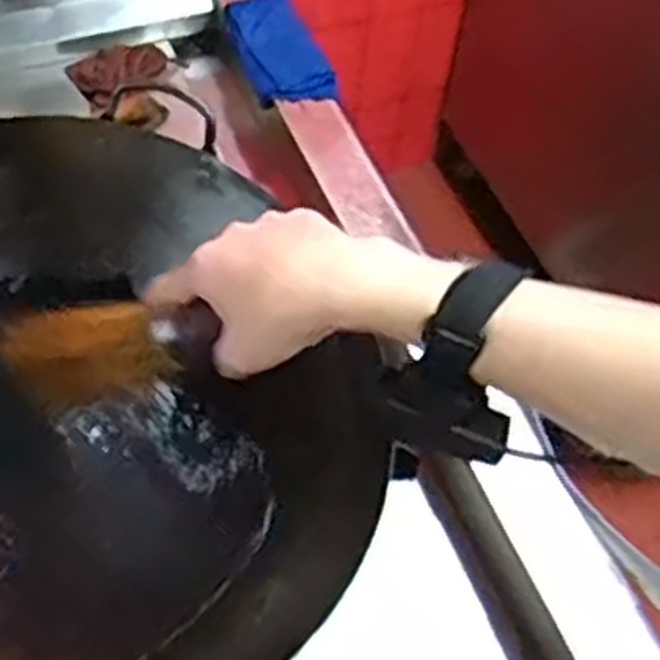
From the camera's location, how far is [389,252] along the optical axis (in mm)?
527

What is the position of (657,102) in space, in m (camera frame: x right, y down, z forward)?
(0.429, -0.304, 1.400)

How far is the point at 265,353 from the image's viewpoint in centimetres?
55.7

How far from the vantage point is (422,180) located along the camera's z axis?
212.9cm

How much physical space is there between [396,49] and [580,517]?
131.3 centimetres

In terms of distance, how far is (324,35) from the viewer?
1957 mm

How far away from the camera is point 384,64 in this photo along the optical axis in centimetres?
198.2

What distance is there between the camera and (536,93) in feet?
5.21

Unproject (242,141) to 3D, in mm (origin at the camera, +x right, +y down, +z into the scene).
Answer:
(-104, -224, 1196)

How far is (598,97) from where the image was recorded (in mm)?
1482

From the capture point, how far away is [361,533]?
669 millimetres

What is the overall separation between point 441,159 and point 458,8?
310mm

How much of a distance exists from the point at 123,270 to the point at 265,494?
230mm

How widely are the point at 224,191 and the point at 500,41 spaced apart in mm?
932

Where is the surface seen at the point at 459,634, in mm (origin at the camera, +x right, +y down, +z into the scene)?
(108, 259, 900)

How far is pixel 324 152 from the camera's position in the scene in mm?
1056

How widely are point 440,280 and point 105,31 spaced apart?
0.88 m
